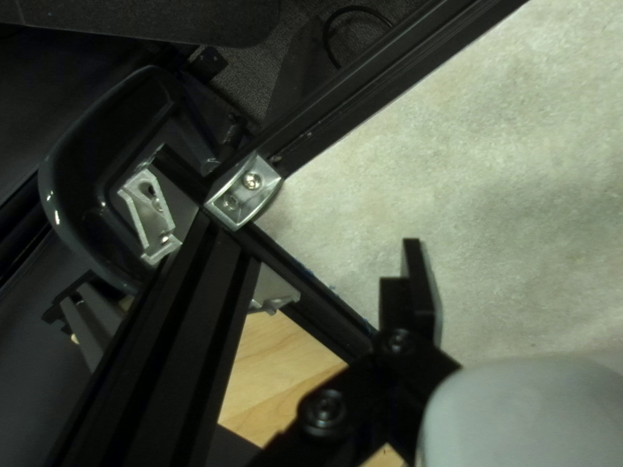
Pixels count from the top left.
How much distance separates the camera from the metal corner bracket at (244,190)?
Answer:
22.6 cm.
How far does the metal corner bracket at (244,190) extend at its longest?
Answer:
3.5 cm.
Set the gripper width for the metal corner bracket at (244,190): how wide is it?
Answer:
2.0 cm.
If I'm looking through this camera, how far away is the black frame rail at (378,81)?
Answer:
20.4 cm.
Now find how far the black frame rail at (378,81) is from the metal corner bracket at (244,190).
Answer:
8.0 cm.
